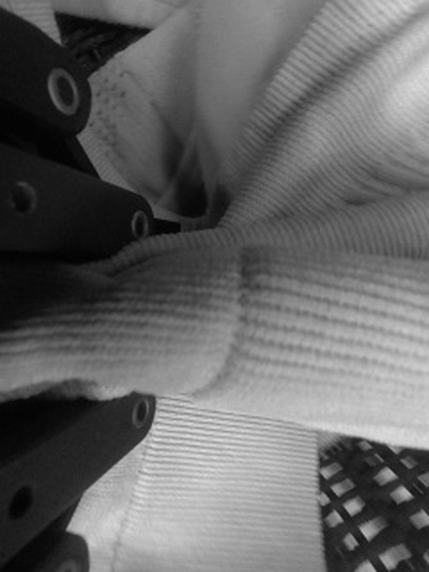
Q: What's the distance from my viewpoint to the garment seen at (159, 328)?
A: About 6.1 centimeters
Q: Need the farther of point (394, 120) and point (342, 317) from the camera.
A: Point (394, 120)
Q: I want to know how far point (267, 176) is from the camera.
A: About 9.7 centimeters
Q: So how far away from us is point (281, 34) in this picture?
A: About 10.7 centimeters
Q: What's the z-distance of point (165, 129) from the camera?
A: About 12.5 centimeters
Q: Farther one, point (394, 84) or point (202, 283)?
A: Point (394, 84)
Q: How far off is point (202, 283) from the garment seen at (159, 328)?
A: About 1.0 centimeters
